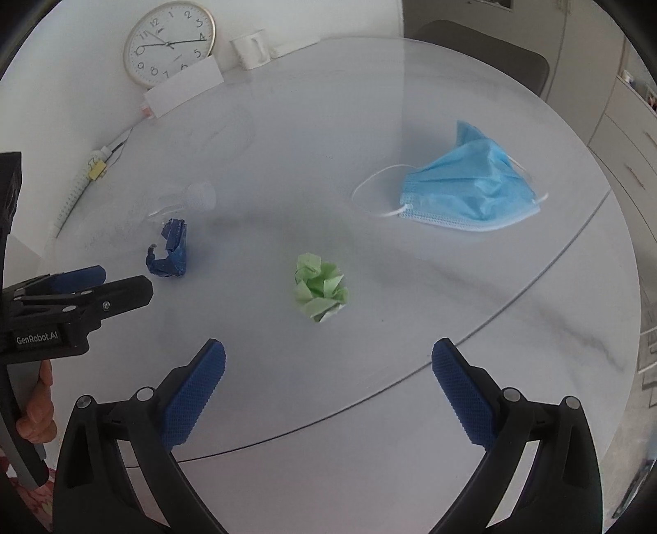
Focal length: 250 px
> distance camera the light blue face mask located at (468, 193)
(Unit: mm)
175 mm
> Can you tell how far the white card located at (184, 88) is from the camera? (Unit: mm)
409 mm
> distance from camera to pixel (398, 372)? (Unit: mm)
158 mm
> Give the depth of the crumpled green paper located at (320, 291) relative to the camera. (Unit: mm)
163 mm
> how far the light blue face mask located at (468, 193) from the crumpled green paper located at (320, 291)
(Unit: mm)
141 mm
> How far is pixel (371, 398) from where the picture was taken? (Unit: mm)
154 mm
